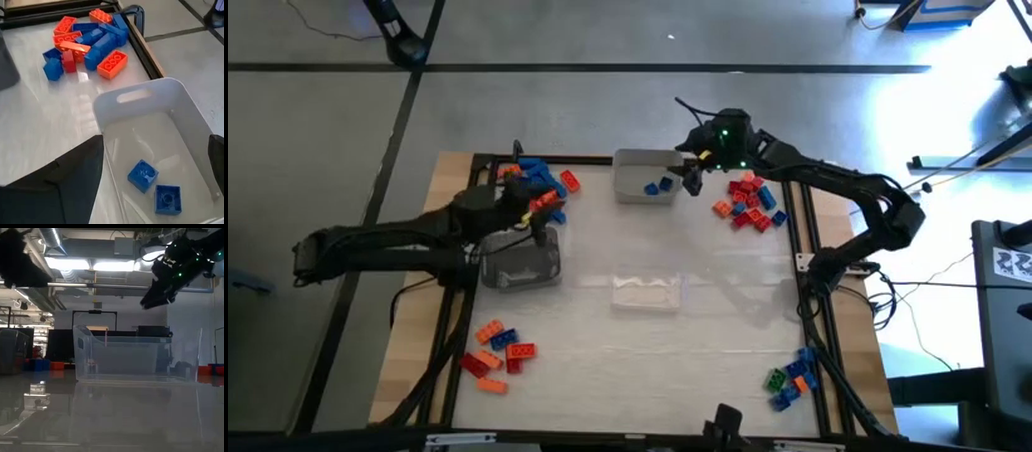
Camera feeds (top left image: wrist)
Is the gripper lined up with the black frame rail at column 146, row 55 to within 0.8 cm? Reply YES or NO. NO.
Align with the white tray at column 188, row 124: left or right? Right.
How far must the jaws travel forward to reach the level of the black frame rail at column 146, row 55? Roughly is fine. 37 cm.
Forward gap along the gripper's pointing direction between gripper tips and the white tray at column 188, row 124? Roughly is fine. 18 cm.
